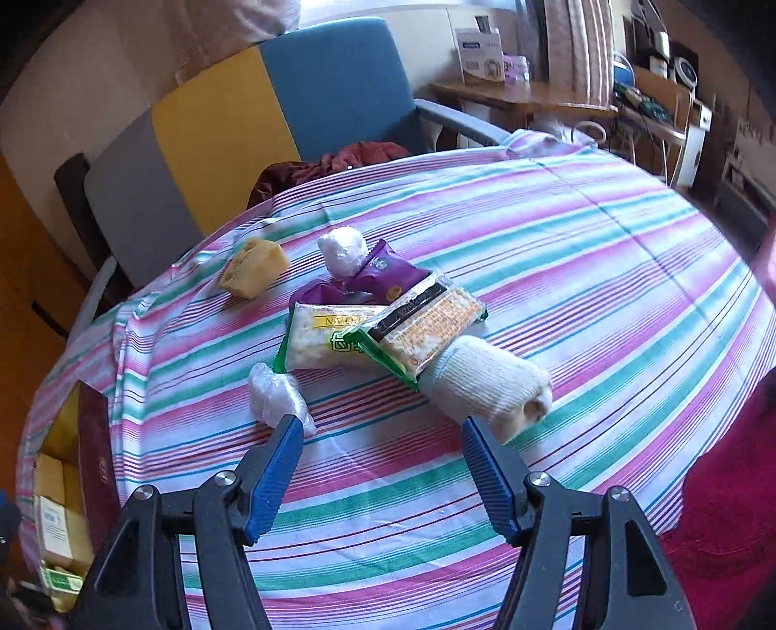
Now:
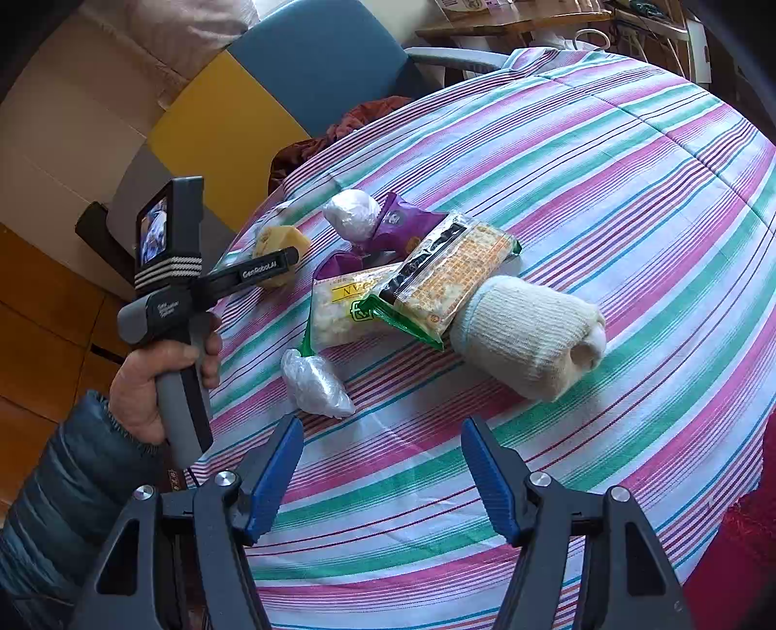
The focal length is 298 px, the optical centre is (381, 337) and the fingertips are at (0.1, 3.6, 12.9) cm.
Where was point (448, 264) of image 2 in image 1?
[429, 317]
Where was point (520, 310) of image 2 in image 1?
[487, 366]
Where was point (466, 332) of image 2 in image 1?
[436, 378]
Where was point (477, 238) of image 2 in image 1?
[455, 300]
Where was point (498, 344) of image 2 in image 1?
[465, 392]
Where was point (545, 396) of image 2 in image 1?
[500, 438]
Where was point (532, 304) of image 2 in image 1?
[497, 363]
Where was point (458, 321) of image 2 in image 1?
[431, 367]
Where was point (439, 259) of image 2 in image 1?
[422, 312]
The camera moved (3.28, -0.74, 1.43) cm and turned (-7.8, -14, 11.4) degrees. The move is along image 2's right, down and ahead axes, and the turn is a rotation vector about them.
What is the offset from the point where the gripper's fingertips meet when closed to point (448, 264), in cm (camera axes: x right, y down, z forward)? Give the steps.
Match in image 1: (429, 317)
Lens distortion: small
Without the rotation = (429, 317) rotated by (7.8, 14, -11.4) degrees = (500, 255)
Disparity in x = 500 - 448 = 52 px
Pixels from centre = 500 - 381 = 119 px
Depth = (focal length * move right - pixels from centre * move ahead) / disparity = (298 * 3.28 - 119 * 1.43) / 52 = (977.44 - 170.17) / 52 = 807.27 / 52 = 15.5 cm
Right of the camera: about 3.6 cm
Down from the camera: about -4.0 cm
Offset = (right, down, depth) - fingertips = (3.6, -4.0, 15.5) - (0.1, 3.6, 12.9) = (3.5, -7.6, 2.6) cm
Between the fingers? no
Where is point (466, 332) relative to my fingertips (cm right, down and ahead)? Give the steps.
Match in image 1: (436, 378)
Lens distortion: small
Without the rotation = (436, 378) rotated by (7.8, 14, -11.4) degrees = (519, 319)
Disparity in x = 519 - 466 = 53 px
Pixels from centre = 519 - 381 = 138 px
Depth = (focal length * move right - pixels from centre * move ahead) / disparity = (298 * 3.28 - 138 * 1.43) / 53 = (977.44 - 197.34) / 53 = 780.1 / 53 = 14.7 cm
Right of the camera = (x - centre x) * depth / focal length = (466 - 381) * 14.7 / 298 = 4.2 cm
Down from the camera = (y - centre y) * depth / focal length = (332 - 337) * 14.7 / 298 = -0.2 cm
Offset = (right, down, depth) - fingertips = (4.2, -0.2, 14.7) - (0.1, 3.6, 12.9) = (4.1, -3.8, 1.8) cm
Between the fingers? no
